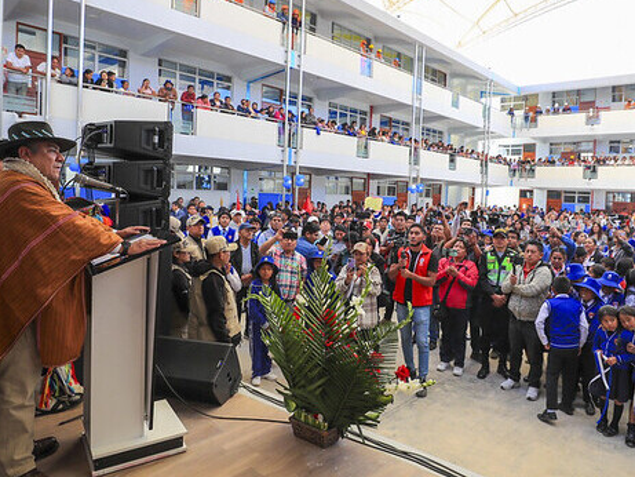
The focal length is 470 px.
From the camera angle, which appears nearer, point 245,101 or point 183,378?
point 183,378

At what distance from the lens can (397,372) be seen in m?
3.36

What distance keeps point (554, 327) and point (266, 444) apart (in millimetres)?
3579

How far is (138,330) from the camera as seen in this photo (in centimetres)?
312

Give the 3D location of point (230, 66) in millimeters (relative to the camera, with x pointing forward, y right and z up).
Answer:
(15651, -2783, 5623)

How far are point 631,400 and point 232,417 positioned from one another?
4120mm

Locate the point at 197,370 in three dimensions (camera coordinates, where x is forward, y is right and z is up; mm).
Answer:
(4167, -1007, -1126)

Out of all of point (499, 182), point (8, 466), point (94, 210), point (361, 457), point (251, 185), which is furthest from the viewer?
point (499, 182)

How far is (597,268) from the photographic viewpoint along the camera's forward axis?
235 inches

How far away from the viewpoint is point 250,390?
4.65 m

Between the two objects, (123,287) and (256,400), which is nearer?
(123,287)

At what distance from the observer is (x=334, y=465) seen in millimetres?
3149

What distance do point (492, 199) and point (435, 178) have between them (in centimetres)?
1166

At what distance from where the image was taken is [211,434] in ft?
11.7

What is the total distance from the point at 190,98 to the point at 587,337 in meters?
11.6

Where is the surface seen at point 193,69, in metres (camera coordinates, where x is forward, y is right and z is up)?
(15.05, -3.81, 5.27)

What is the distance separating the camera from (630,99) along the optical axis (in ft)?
89.0

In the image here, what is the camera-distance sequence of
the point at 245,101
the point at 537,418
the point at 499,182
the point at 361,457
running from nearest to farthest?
the point at 361,457 < the point at 537,418 < the point at 245,101 < the point at 499,182

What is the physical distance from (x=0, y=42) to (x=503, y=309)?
31.8 ft

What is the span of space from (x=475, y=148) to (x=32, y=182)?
32711 millimetres

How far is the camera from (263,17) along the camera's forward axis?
46.5ft

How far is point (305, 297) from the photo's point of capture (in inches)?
141
